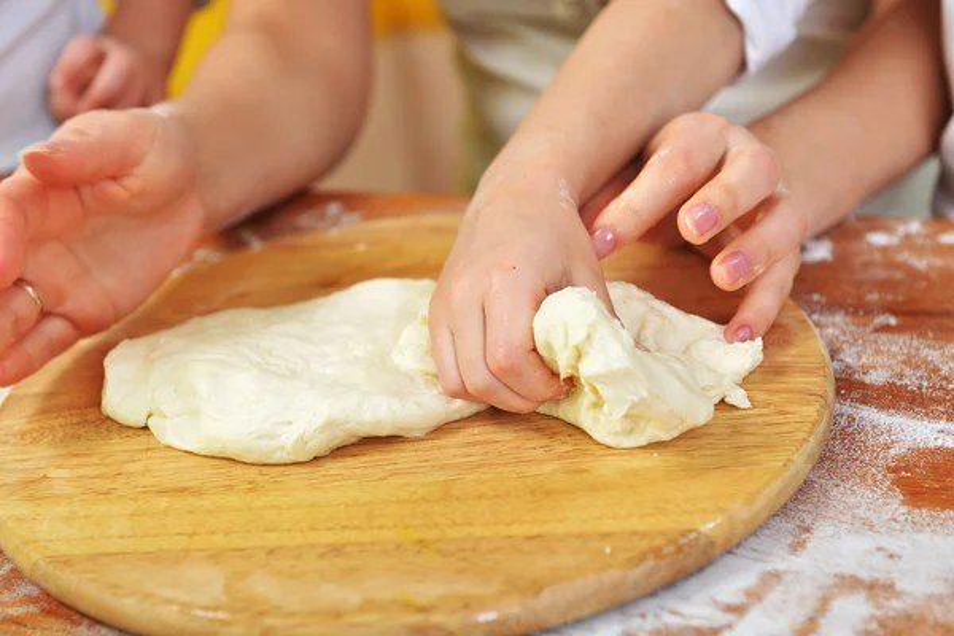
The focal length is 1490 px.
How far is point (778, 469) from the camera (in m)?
0.582
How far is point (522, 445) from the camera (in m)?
0.611
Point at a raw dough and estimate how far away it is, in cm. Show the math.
Pixel: (398, 379)
Edges: (107, 383), (760, 360)
Apparent span = √((760 − 107)² + (383 − 360)²) = 653 px
Physical span ≈ 28.0 cm
Depth = focal length × physical span ÷ apparent span = 1490 × 28.0 ÷ 653 = 63.9 cm
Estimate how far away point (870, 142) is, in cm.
77.5
